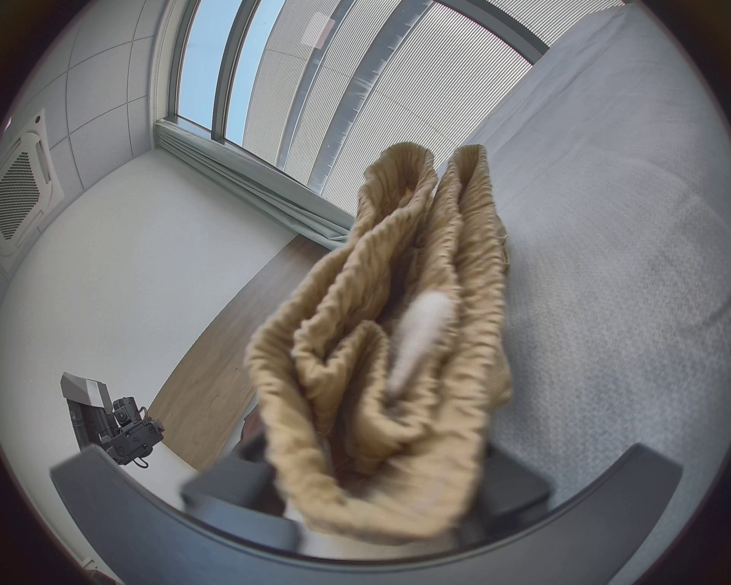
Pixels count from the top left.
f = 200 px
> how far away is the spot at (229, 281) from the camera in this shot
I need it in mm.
Roughly 1014 mm from the viewpoint.
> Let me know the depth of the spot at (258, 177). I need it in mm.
Maybe 1104 mm.
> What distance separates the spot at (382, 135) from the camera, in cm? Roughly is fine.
The spot at (382, 135) sits about 84 cm away.
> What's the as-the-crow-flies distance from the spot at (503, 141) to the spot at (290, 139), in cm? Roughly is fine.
Just about 127 cm.
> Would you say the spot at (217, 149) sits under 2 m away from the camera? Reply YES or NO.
YES
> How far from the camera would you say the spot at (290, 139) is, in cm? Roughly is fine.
It's 100 cm away.
